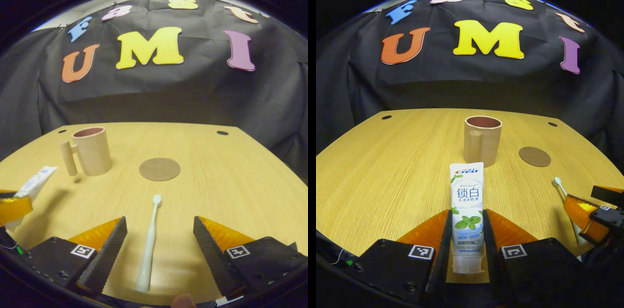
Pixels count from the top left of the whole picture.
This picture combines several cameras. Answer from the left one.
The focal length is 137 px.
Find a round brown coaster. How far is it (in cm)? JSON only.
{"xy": [159, 169], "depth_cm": 29.4}
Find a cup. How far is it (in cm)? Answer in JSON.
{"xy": [92, 150], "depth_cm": 24.6}
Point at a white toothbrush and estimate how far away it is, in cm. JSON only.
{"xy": [150, 240], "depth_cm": 13.7}
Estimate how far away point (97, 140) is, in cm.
24.8
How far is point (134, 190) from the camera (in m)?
0.232
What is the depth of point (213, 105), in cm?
59.5
